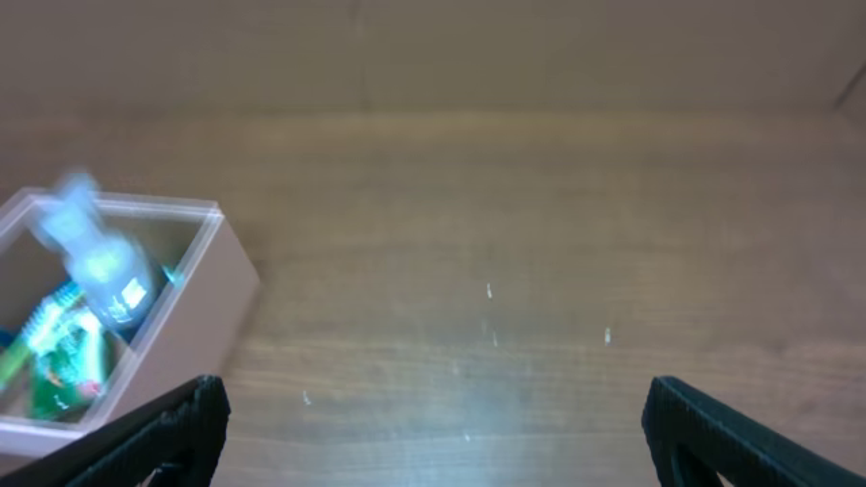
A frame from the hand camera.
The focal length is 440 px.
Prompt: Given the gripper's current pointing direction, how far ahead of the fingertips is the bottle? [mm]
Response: 196

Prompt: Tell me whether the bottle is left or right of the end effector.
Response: left

